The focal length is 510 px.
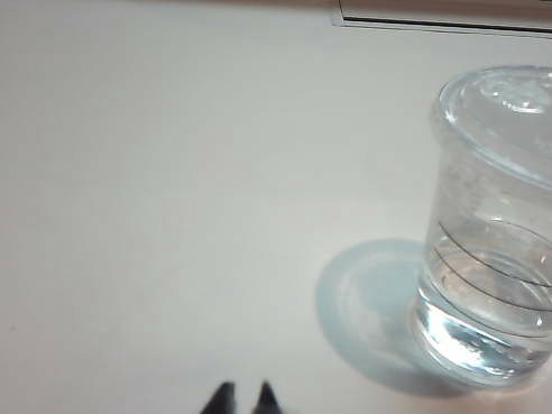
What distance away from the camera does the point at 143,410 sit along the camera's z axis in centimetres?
22.2

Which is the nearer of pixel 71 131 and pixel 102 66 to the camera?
pixel 71 131

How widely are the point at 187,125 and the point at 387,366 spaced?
0.820 feet

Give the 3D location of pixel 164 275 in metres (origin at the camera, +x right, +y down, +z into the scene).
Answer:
(-0.061, 0.037, 0.282)

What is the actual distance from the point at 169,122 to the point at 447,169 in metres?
0.270

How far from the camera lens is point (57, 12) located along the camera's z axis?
582 mm

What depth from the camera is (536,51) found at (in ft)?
1.861

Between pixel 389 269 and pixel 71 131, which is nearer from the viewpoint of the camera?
pixel 389 269

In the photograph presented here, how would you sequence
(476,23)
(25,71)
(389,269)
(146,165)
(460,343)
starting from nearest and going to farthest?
(460,343) < (389,269) < (146,165) < (25,71) < (476,23)

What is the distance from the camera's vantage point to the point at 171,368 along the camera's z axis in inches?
9.36

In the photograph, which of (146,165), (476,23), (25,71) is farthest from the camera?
(476,23)

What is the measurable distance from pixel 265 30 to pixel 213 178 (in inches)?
11.30

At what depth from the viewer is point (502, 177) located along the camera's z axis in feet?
0.534

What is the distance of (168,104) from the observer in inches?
16.97

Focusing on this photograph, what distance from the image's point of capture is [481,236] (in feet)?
0.608

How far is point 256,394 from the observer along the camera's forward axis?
22.9 centimetres

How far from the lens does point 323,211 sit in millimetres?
330

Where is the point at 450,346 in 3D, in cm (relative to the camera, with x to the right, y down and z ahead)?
(7.9, 6.3, 23.0)

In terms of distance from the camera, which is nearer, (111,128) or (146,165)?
(146,165)

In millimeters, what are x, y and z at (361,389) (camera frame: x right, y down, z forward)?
(39, 83, 232)

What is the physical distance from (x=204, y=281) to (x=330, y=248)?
76 mm

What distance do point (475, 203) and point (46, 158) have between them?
29.7cm

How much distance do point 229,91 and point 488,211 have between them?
1.055 feet
